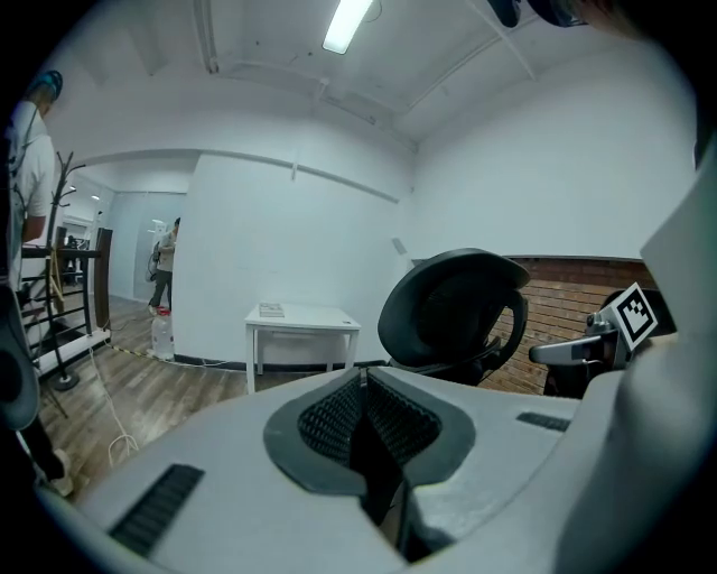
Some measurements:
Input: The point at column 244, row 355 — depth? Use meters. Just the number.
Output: 1.47
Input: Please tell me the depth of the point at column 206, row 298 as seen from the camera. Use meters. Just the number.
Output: 1.29
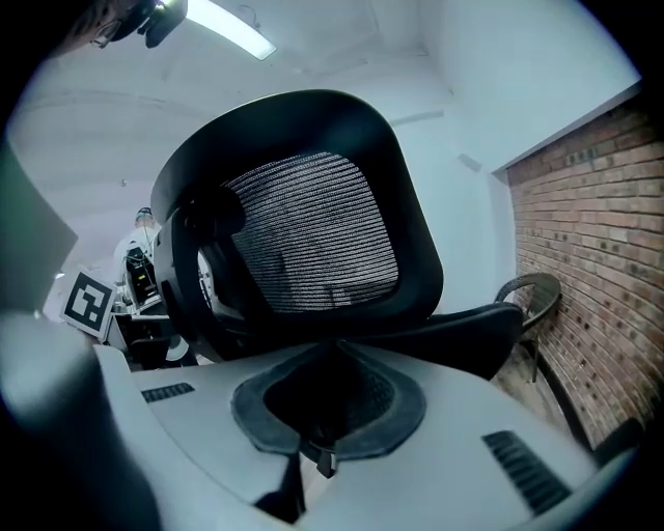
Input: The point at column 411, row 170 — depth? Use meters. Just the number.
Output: 1.28
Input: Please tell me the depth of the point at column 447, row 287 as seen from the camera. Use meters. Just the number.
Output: 1.38
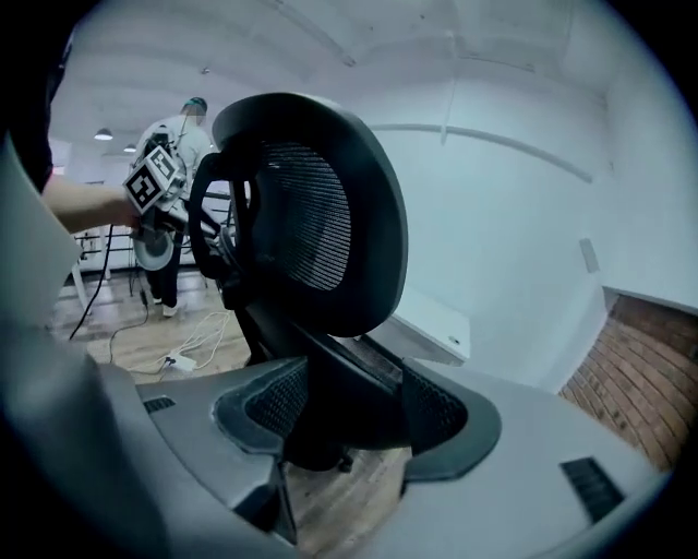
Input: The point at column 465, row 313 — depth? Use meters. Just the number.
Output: 1.09
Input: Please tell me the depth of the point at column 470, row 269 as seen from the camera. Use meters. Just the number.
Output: 1.05
